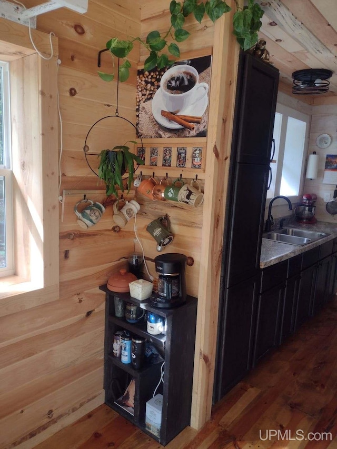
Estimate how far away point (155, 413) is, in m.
1.99
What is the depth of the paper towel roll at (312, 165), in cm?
419.5
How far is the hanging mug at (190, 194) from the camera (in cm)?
186.2
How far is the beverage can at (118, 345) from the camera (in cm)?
214.6
